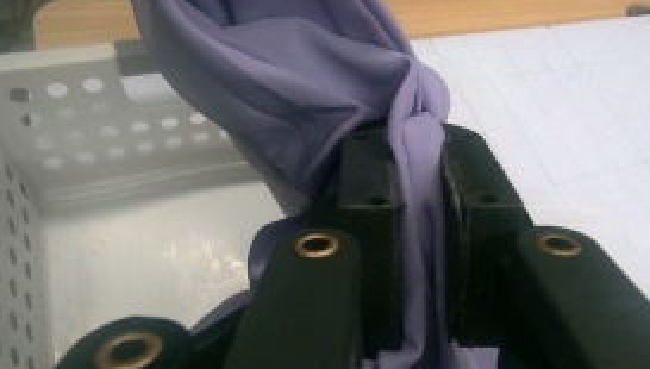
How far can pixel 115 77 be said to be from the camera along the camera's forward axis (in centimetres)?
25.5

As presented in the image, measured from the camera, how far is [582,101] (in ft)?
1.294

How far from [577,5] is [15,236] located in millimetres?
502

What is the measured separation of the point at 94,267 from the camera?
276 millimetres

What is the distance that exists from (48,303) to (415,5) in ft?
1.180

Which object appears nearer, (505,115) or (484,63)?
(505,115)

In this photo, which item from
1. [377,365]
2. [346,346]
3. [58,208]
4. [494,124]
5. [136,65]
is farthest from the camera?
[494,124]

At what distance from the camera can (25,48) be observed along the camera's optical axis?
3.976 ft

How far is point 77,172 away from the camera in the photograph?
0.289 metres

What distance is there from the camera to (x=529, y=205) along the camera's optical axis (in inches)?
12.97

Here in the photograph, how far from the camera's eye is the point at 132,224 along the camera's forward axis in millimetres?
291

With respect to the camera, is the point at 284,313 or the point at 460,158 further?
the point at 460,158

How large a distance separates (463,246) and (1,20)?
1.429 meters

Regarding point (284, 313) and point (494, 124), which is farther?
point (494, 124)

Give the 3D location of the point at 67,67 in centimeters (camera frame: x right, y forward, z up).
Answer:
(-11.2, 24.3, 5.1)

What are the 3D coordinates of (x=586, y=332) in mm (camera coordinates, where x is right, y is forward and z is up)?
(32, 58, -18)

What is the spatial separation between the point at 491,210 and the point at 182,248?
22.9 centimetres

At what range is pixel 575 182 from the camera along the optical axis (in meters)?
0.346

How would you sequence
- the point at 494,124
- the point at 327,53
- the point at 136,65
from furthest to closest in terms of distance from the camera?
1. the point at 494,124
2. the point at 136,65
3. the point at 327,53

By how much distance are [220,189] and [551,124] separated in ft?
0.802

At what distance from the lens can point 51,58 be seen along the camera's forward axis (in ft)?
0.792

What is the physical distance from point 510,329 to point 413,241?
0.075ft

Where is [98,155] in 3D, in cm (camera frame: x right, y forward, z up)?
(-11.7, 28.6, 1.5)
